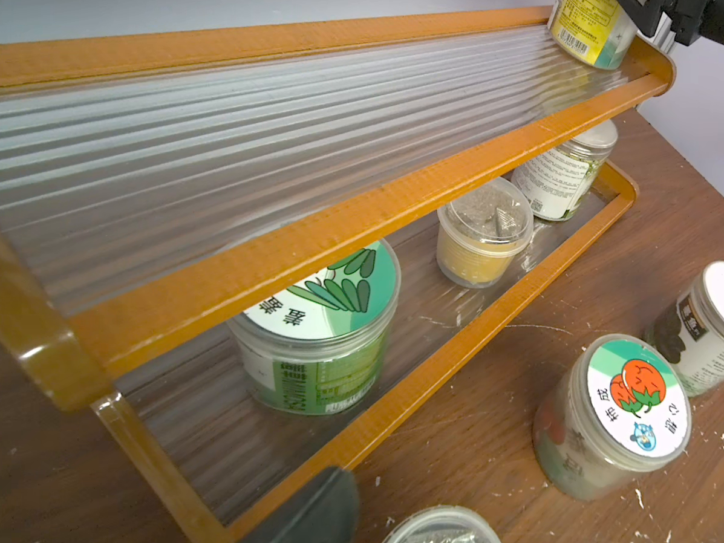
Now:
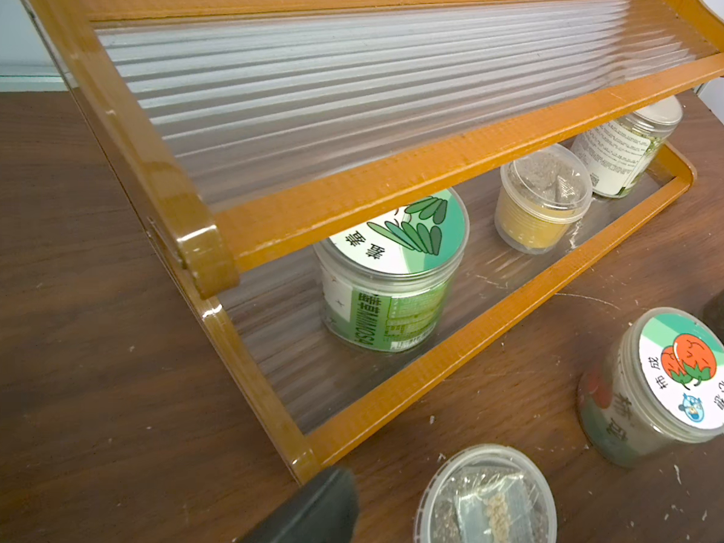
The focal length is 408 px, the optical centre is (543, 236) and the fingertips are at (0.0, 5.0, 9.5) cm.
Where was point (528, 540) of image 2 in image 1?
out of view
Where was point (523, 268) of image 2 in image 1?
[470, 303]
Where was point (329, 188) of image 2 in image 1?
[225, 265]
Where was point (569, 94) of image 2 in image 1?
[498, 129]
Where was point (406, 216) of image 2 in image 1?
[329, 273]
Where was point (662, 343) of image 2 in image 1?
[611, 372]
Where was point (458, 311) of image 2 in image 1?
[402, 357]
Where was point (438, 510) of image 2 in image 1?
out of view
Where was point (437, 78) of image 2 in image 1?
[355, 125]
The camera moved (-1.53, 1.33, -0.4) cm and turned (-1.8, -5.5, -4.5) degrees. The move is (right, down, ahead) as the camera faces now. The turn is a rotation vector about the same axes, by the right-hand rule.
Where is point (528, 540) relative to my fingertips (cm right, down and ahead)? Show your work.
In image 1: out of view, so can't triangulate
Estimated depth ≈ 20.3 cm
Right of the camera ≈ -0.7 cm
Down from the camera ≈ 14.2 cm
Offset = (right, down, depth) - fingertips = (-0.7, 14.2, 20.3) - (0.0, 5.0, 9.5) = (-0.7, 9.2, 10.8) cm
Is that point where the fingertips would close? no
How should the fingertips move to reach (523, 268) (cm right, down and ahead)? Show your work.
In image 1: (470, 303)
Lens distortion: small, but non-square pixels can throw off triangulation
Estimated depth ≈ 36.3 cm
Right of the camera = (x - centre x) * depth / focal length = (523 - 543) * 36.3 / 408 = -1.8 cm
Down from the camera = (y - centre y) * depth / focal length = (268 - 236) * 36.3 / 408 = 2.8 cm
Offset = (right, down, depth) - fingertips = (-1.8, 2.8, 36.3) - (0.0, 5.0, 9.5) = (-1.8, -2.2, 26.8) cm
Is that point where the fingertips would close? no
